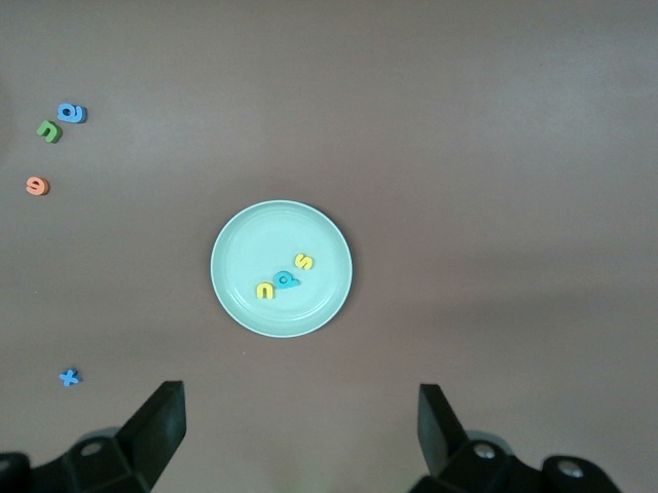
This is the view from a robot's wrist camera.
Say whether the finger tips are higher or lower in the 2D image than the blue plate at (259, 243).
Lower
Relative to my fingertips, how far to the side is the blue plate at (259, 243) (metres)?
Left: 0.089 m
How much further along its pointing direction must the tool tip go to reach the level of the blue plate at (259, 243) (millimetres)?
416 mm
